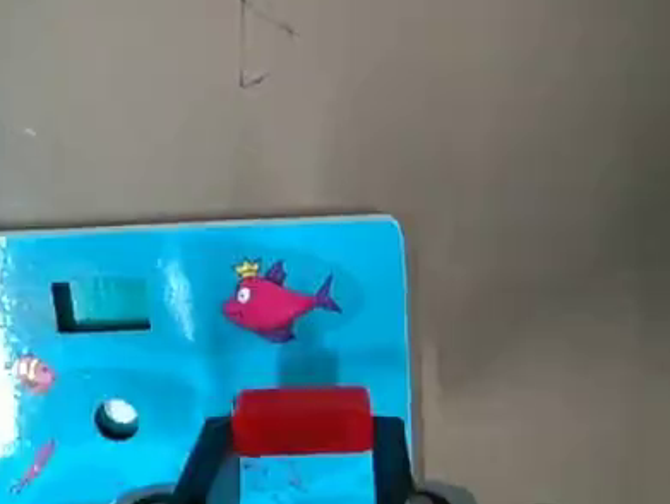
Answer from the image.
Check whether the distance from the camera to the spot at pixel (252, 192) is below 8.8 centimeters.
no
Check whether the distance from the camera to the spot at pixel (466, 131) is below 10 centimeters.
no
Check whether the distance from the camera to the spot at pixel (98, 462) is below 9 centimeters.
no
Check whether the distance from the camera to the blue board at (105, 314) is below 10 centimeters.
no
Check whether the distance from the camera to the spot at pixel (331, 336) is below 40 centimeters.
yes
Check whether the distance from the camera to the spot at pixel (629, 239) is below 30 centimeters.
yes
